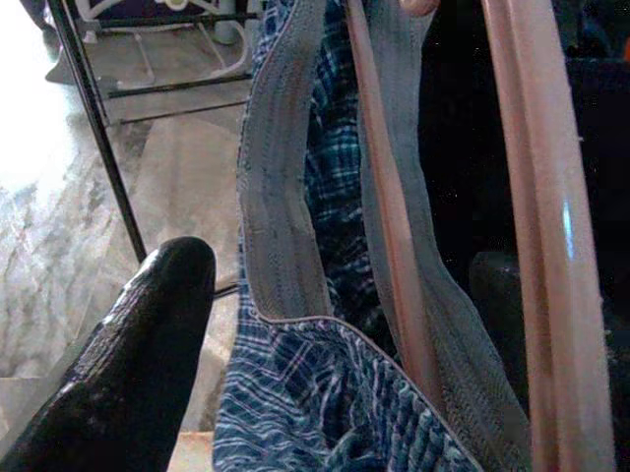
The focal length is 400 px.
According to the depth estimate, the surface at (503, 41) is 6.2 cm from the camera.
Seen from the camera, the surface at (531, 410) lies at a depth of 6.1 cm.
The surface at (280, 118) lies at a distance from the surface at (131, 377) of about 10.7 cm.
